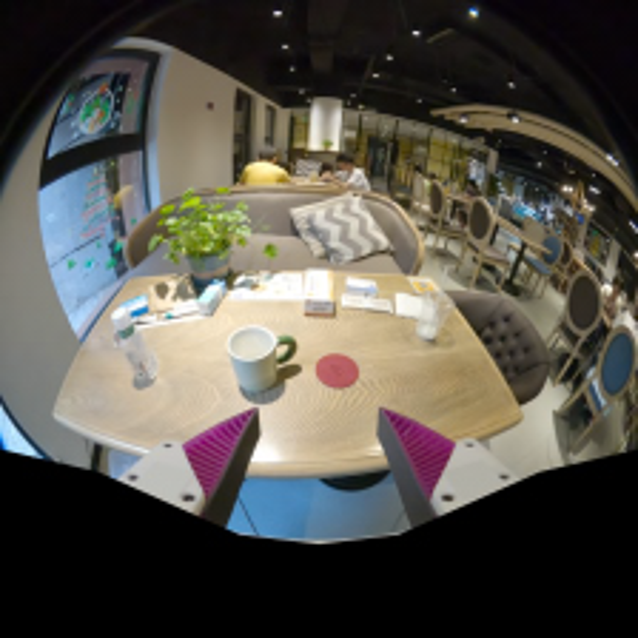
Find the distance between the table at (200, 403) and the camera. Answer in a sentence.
In camera coordinates, the table at (200, 403) has a depth of 41.1 centimeters.
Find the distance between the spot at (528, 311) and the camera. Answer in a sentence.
In camera coordinates, the spot at (528, 311) has a depth of 208.1 centimeters.
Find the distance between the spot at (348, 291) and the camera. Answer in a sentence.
In camera coordinates, the spot at (348, 291) has a depth of 72.9 centimeters.
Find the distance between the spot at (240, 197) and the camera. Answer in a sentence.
In camera coordinates, the spot at (240, 197) has a depth of 148.6 centimeters.
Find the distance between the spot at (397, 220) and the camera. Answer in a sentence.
In camera coordinates, the spot at (397, 220) has a depth of 141.7 centimeters.
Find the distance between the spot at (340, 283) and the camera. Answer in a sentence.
In camera coordinates, the spot at (340, 283) has a depth of 78.3 centimeters.
